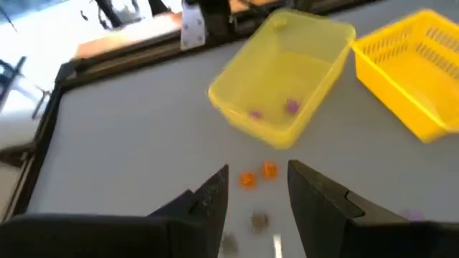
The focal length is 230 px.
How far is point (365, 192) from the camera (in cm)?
26.0
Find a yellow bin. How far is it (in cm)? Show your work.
Pixel: (407, 54)
Endpoints: (405, 17), (405, 125)
Size in pixels = 125 − 17 = 108 px
Real size ≈ 14.2 cm
Depth = focal length × real size ÷ size in pixels = 230 × 14.2 ÷ 108 = 30.2 cm
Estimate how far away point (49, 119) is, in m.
0.441
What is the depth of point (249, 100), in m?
0.360
